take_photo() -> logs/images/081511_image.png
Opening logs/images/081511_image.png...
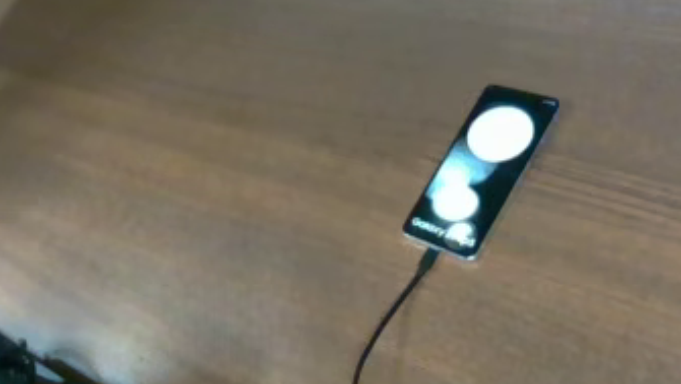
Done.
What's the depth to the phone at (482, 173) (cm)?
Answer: 58.9
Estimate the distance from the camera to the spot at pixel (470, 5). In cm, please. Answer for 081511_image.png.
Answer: 70.1
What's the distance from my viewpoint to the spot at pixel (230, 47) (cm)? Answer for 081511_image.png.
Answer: 80.0
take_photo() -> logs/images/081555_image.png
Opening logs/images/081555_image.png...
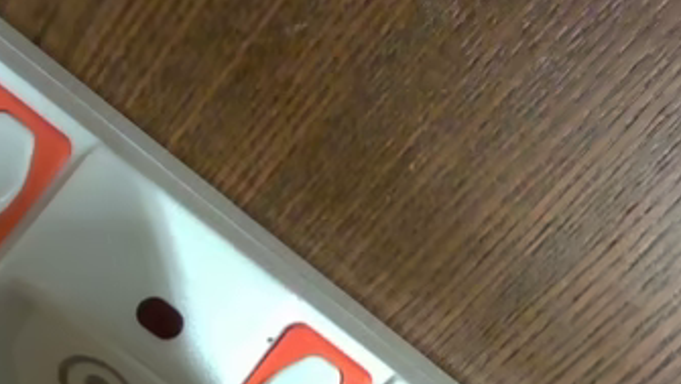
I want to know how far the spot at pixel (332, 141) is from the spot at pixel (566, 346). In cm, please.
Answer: 5.6
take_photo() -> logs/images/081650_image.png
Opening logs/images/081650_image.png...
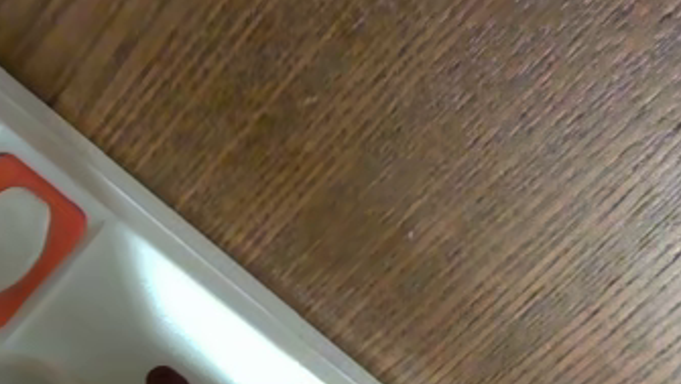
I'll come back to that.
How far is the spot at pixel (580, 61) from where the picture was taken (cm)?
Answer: 11.4
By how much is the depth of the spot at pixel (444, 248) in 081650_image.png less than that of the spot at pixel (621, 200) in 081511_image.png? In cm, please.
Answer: 41.8
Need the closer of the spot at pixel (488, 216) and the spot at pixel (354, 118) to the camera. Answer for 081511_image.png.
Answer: spot at pixel (488, 216)
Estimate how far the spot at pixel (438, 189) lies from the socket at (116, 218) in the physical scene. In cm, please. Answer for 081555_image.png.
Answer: 5.3
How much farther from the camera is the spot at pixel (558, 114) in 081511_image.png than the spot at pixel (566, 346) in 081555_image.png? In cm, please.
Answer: 47.9
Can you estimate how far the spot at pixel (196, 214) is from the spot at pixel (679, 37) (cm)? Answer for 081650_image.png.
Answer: 8.6
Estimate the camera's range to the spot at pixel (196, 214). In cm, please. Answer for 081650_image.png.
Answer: 11.7
